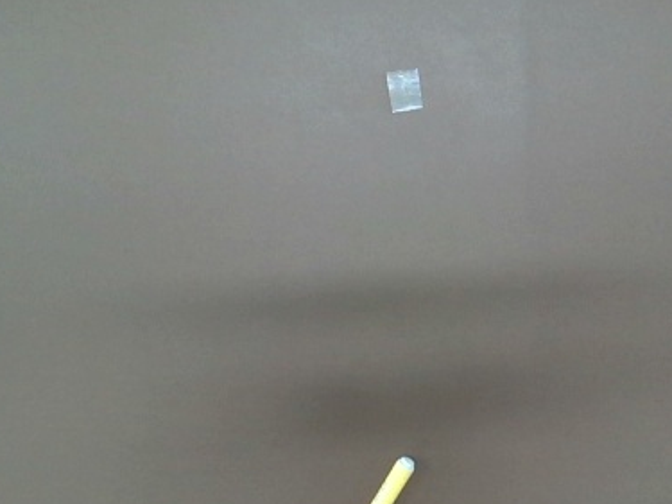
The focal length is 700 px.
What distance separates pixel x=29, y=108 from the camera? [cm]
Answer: 56 cm.
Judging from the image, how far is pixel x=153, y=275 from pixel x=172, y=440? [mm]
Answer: 138 mm.
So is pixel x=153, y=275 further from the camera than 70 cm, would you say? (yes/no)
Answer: No.
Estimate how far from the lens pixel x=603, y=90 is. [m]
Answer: 0.51 m.
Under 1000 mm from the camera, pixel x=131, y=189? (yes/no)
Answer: Yes.
